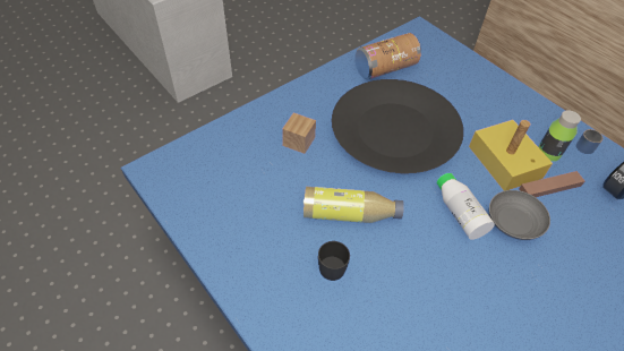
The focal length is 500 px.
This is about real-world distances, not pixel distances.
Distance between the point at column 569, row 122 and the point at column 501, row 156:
120 mm
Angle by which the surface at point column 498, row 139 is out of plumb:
90°
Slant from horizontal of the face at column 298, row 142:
90°
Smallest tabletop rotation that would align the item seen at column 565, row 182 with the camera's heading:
71°
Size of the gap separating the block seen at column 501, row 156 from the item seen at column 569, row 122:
27 mm
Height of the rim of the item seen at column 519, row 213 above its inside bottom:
21 mm
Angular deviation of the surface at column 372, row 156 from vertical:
70°
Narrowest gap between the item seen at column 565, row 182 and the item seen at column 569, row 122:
38 mm
